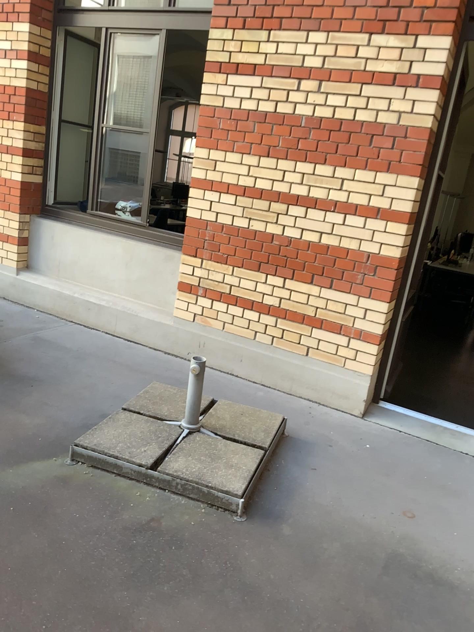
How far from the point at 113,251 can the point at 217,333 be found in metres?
1.22

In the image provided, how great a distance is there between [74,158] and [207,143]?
174 cm

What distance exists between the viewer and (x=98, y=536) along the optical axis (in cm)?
204

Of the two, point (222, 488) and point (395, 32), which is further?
point (395, 32)

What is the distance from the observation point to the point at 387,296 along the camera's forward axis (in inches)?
129

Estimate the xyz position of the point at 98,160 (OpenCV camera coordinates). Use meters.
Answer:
(-1.20, -1.33, 4.55)

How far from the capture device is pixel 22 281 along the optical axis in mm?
4598

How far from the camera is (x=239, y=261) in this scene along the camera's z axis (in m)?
3.72

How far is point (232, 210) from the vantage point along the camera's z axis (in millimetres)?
3686

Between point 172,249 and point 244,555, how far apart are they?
2.55 meters

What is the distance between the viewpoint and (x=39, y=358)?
12.0 feet

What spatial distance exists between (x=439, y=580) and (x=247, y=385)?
6.08 ft

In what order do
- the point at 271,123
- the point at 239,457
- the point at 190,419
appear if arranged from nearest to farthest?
the point at 239,457 → the point at 190,419 → the point at 271,123

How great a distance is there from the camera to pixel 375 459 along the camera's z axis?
2953 millimetres

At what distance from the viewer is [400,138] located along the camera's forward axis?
310 cm

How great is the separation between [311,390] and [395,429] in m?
0.60

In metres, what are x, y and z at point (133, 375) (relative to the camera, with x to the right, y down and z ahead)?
(-0.71, 0.41, 3.56)

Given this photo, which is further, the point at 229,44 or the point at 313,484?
the point at 229,44

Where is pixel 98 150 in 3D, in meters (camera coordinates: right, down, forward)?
(-1.19, -1.40, 4.52)

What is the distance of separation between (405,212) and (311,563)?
6.74ft

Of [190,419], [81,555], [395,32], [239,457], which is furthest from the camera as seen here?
[395,32]

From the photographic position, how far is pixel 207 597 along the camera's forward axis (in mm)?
1828

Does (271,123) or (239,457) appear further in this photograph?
(271,123)
